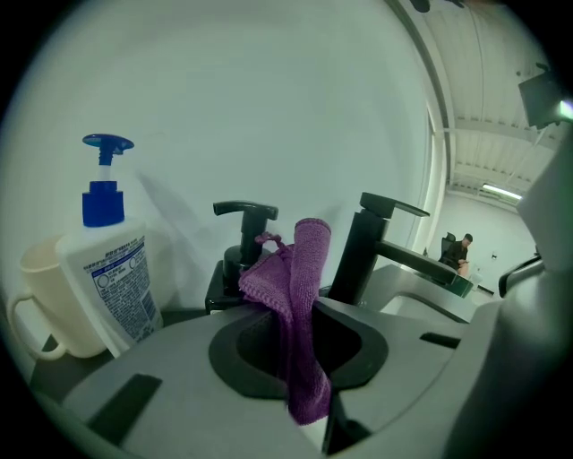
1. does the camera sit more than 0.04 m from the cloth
yes
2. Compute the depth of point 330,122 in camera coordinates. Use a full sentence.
The range from the camera to point 330,122 is 0.163 m.
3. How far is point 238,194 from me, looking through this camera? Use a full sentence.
In this image, the depth of point 238,194 is roughly 0.135 m.
